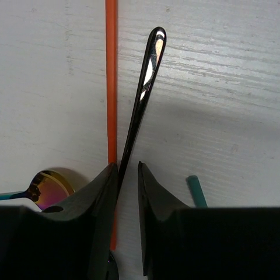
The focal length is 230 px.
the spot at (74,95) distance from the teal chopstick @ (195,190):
10 centimetres
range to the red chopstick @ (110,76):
15 centimetres
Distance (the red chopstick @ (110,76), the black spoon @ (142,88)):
2 centimetres
